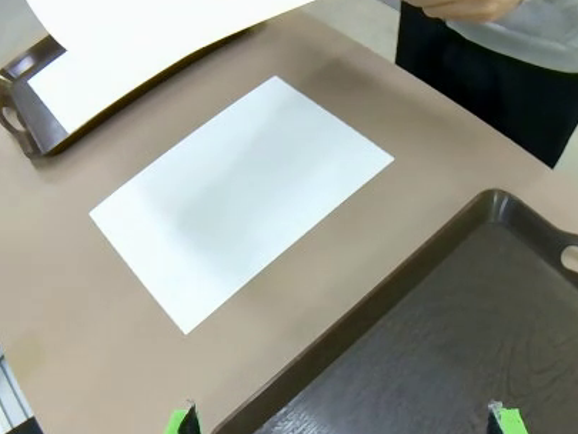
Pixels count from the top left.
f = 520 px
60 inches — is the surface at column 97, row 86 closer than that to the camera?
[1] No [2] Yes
2
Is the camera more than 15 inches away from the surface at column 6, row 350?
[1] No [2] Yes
2
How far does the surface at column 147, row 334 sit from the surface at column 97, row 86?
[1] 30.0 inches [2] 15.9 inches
2
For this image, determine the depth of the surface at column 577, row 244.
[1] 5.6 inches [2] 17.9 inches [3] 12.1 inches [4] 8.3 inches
2
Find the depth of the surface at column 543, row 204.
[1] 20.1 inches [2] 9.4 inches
1
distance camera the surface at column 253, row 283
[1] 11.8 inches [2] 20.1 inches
2
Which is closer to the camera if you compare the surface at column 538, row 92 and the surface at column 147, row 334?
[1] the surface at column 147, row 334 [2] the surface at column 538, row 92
1
